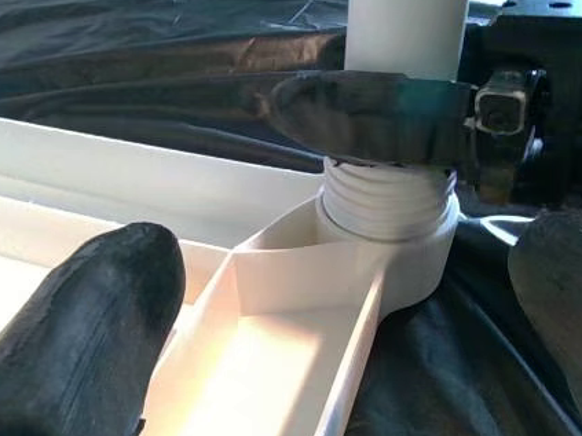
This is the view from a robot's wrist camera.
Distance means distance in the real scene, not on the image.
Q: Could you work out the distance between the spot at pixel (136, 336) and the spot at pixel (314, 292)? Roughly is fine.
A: approx. 5 in
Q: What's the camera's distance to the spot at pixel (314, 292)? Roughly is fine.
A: approx. 8 in
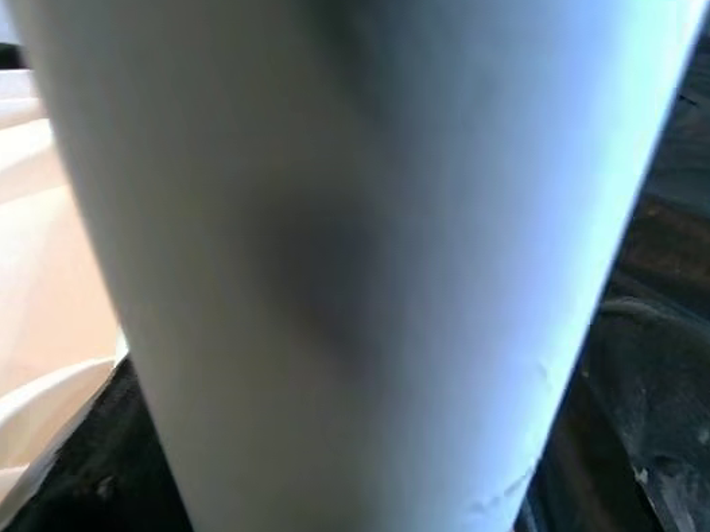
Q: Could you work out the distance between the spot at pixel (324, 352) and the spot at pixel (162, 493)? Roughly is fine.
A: approx. 1 in
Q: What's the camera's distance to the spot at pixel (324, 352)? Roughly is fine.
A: approx. 2 in
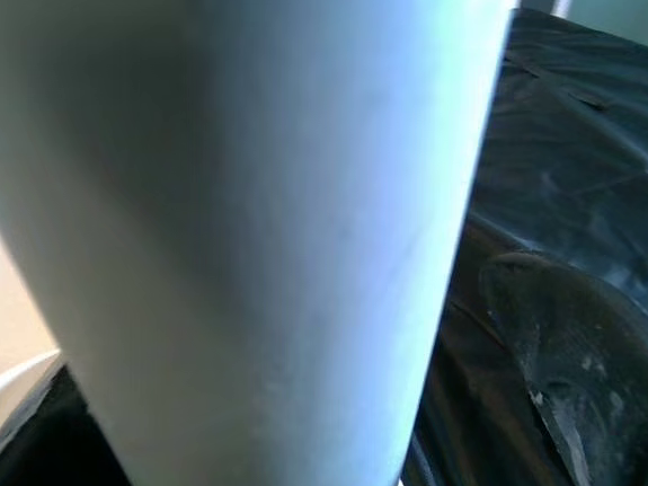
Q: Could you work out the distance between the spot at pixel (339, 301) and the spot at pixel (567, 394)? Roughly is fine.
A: approx. 2 in
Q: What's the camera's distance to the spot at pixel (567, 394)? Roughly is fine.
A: approx. 3 in
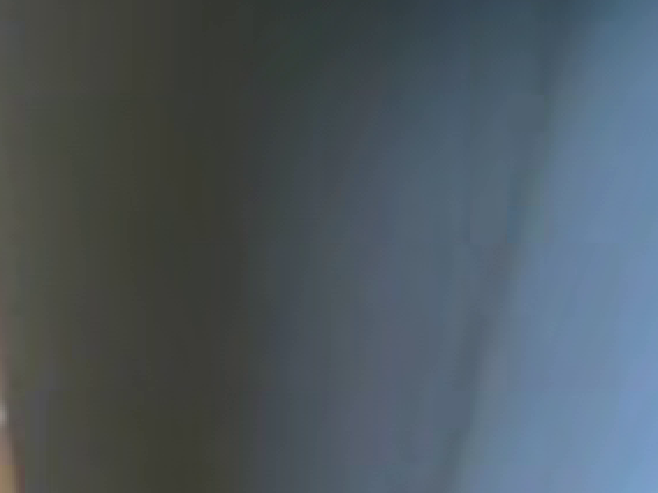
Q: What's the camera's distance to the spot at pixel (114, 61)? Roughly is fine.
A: approx. 2 in
